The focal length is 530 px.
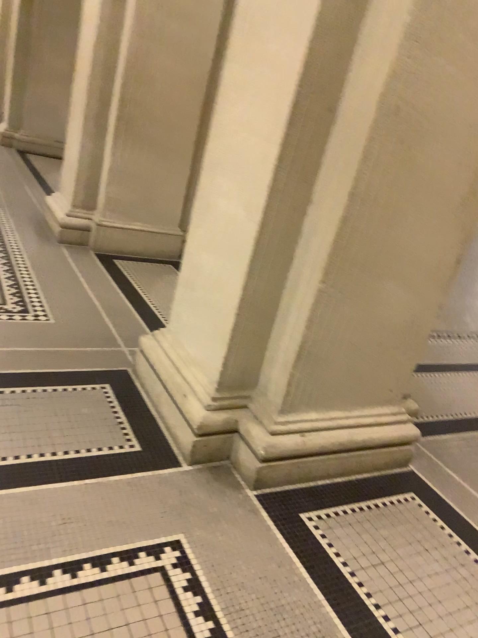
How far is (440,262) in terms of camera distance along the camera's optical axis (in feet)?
6.70

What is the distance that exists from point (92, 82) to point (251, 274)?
2708mm

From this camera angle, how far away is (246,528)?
5.75 ft

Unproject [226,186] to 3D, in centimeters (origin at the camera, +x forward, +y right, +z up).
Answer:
(198, -4, 47)

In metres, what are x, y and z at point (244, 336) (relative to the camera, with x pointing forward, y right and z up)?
(1.97, 0.02, -0.09)

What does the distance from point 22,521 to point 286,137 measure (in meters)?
1.42

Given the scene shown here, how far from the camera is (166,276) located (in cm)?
395

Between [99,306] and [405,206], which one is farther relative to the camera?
[99,306]

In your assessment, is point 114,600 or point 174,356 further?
point 174,356

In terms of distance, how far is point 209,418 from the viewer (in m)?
1.97

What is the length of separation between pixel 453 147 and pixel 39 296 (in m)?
2.30

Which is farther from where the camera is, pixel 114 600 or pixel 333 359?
pixel 333 359

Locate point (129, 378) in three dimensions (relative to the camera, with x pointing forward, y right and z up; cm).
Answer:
(244, -50, -31)

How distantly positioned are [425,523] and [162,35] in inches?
136

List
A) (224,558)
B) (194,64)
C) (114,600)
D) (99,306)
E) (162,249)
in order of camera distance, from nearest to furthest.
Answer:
(114,600) → (224,558) → (99,306) → (194,64) → (162,249)

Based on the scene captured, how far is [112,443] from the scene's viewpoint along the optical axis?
198 centimetres

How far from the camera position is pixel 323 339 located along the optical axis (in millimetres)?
1923

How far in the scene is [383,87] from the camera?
1597 millimetres

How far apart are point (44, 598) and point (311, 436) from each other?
106 centimetres

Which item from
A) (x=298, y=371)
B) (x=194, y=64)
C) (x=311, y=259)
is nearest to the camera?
(x=311, y=259)

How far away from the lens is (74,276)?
3492 mm

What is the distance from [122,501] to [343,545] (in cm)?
75

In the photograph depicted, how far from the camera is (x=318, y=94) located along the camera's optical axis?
1698 mm
